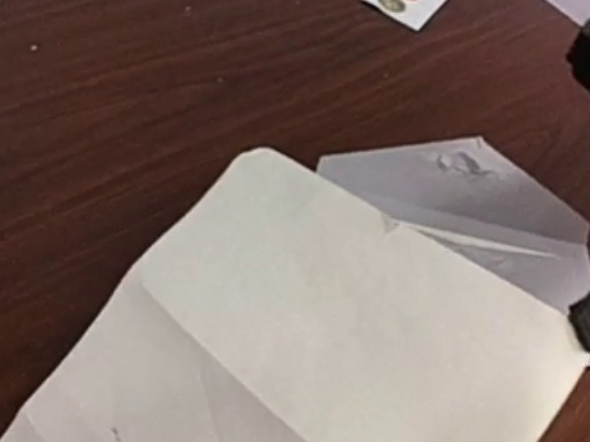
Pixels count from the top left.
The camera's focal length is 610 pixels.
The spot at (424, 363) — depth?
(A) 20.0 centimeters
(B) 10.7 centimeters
(A)
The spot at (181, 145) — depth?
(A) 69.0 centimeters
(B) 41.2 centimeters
(B)
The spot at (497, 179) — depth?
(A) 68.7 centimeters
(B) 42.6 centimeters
(B)
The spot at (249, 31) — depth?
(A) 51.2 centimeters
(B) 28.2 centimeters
(A)
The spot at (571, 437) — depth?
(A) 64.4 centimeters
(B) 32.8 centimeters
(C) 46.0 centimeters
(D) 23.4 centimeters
(B)
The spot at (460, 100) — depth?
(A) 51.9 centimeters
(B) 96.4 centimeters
(A)
